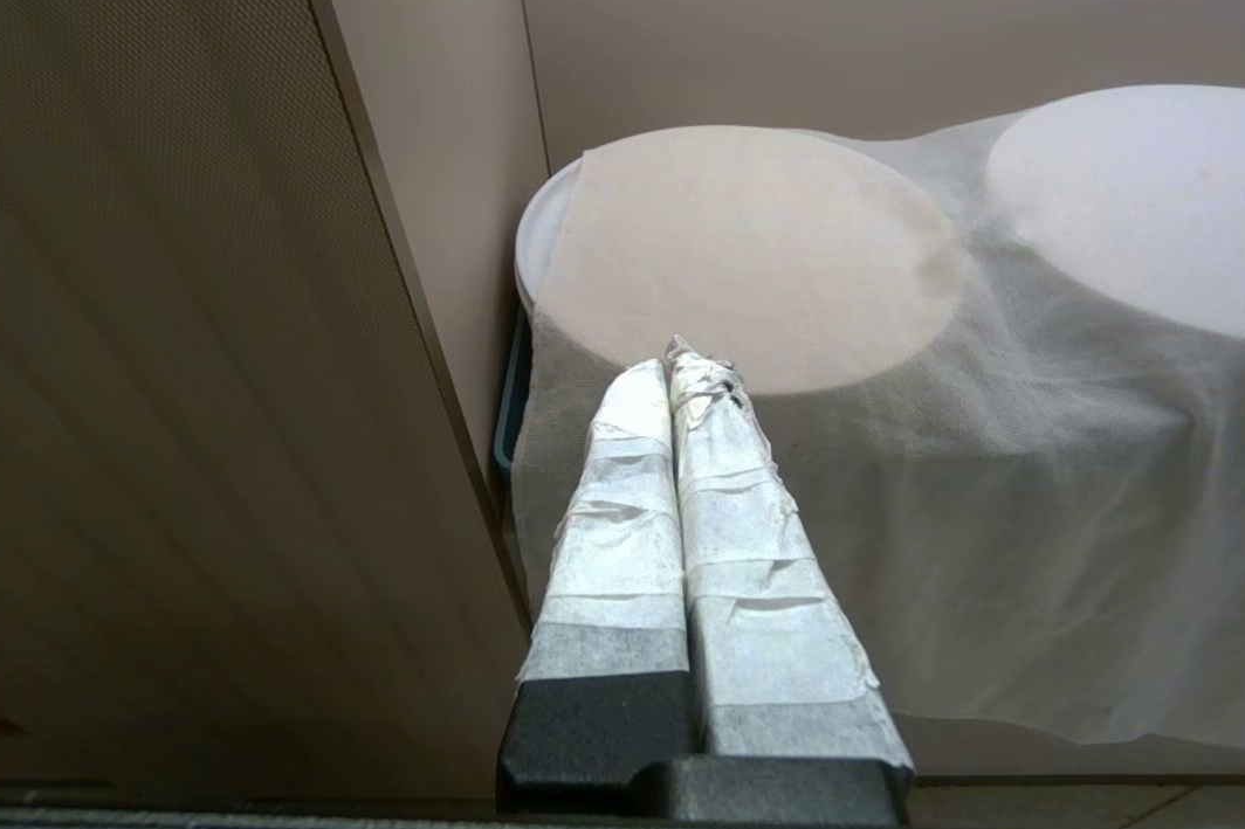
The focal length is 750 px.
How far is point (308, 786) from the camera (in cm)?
64.0
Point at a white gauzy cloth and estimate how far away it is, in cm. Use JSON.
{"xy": [1068, 488], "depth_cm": 35.5}
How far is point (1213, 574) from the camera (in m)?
0.388
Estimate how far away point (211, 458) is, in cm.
33.4
